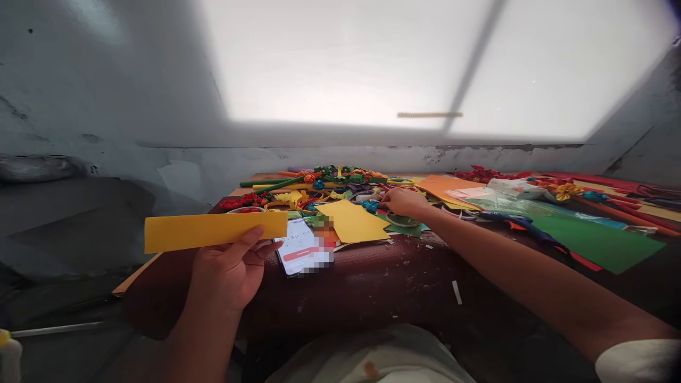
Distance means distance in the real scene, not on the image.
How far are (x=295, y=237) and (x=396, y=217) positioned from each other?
23.7 cm

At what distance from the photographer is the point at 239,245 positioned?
20.2cm

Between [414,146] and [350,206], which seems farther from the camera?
[414,146]

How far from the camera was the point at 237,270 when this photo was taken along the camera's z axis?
0.189 m

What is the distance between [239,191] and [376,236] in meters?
0.466

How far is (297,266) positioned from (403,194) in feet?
0.869

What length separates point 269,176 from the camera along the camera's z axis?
678 millimetres

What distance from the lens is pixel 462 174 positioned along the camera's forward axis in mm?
773

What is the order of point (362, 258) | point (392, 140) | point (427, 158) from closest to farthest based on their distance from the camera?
1. point (362, 258)
2. point (392, 140)
3. point (427, 158)

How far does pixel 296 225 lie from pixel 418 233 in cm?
25.5

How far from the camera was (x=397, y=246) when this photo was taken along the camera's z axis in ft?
1.009

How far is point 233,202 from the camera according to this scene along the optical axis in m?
0.412

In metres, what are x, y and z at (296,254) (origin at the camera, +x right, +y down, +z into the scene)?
(-0.075, 0.136, 0.269)

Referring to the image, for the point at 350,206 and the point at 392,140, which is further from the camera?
the point at 392,140

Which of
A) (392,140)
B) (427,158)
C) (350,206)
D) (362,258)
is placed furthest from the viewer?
(427,158)

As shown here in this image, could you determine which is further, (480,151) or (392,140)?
(480,151)

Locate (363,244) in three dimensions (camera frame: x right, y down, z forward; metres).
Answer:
(0.038, 0.132, 0.308)

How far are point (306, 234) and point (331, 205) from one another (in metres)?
0.116

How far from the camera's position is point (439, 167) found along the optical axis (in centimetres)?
89.2

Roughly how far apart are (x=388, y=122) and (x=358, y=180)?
16.33 inches

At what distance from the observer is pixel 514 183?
571 mm

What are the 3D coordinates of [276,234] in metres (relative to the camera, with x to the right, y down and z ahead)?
(-0.095, 0.082, 0.240)

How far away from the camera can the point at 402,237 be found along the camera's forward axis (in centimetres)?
33.2
